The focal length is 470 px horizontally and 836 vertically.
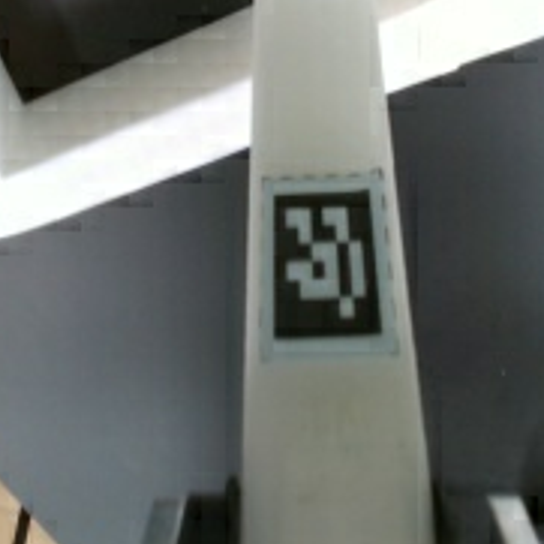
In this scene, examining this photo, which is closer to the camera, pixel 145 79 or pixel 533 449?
pixel 145 79

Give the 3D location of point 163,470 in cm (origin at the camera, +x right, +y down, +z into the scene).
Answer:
(-9.2, 9.5, 41.1)

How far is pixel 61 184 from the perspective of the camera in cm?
22.6

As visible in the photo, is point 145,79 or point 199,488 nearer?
point 145,79

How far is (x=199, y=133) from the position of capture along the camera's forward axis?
0.700 feet

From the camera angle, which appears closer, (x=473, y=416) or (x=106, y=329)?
(x=106, y=329)

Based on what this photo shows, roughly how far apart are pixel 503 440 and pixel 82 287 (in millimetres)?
335

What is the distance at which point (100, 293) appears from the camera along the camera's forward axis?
1.012 ft

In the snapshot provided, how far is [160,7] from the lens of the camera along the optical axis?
0.723 feet

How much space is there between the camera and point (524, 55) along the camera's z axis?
229 millimetres

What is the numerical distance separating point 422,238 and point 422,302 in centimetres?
3.6

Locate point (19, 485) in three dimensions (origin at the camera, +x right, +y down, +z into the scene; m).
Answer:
(-0.213, 0.102, 0.418)

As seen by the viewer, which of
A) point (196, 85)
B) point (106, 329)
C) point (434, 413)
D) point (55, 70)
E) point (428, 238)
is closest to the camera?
point (196, 85)

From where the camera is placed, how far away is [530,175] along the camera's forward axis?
0.263 metres

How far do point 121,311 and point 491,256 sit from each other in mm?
239

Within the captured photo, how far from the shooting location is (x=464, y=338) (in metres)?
0.330

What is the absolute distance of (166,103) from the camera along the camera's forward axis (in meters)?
0.212

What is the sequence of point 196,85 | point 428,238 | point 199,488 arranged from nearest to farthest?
point 196,85 → point 428,238 → point 199,488

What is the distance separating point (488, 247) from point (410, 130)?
8.1cm

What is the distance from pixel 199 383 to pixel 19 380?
125mm

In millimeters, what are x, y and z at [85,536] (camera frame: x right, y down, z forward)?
(-177, 142, 467)

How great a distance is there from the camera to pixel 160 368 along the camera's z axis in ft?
1.132

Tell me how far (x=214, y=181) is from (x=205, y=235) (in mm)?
26
